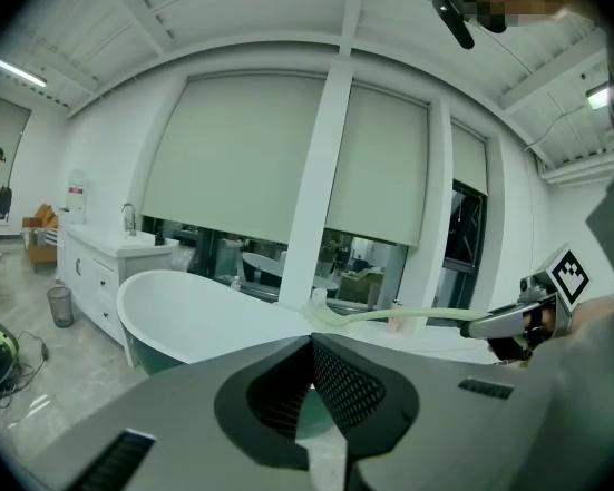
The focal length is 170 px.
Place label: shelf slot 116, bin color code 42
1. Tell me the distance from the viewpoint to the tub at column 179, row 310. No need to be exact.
803 mm
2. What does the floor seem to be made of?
Polished stone or tile
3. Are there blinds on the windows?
Yes, pale blinds cover much of the windows.
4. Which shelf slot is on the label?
Slot 116
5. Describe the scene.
A bright, white room holds a bathtub in front of tall windows with pale blinds partly lowered. A white vanity with a faucet stands to the left, with a small bin beside it. A gripper is in the foreground, and another gripper on the right holds a long, pale green handle.
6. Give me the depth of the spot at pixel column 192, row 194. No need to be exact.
1198 mm
